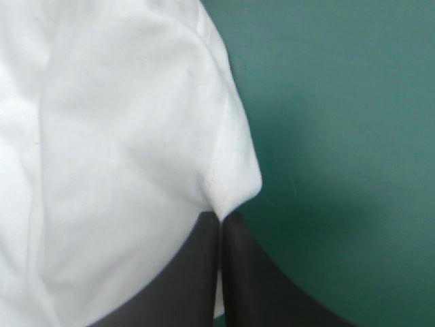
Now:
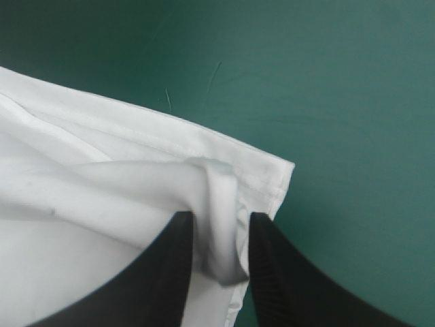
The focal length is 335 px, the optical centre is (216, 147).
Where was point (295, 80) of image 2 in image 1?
out of view
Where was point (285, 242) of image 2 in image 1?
on the gripper
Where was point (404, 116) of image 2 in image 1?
out of view
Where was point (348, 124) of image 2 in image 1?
out of view
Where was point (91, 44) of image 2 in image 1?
out of view
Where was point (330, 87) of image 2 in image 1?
out of view
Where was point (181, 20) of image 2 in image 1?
out of view
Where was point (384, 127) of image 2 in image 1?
out of view
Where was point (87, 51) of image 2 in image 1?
out of view
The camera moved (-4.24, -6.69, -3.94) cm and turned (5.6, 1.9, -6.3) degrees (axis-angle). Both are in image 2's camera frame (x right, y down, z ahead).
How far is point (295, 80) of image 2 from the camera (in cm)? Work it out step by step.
Match in image 1: out of view, so can't triangulate
Estimated depth ~ 20.0 cm
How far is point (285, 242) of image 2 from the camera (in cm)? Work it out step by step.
Match in image 1: it moves with the camera, so can't triangulate
Estimated depth ~ 9.6 cm
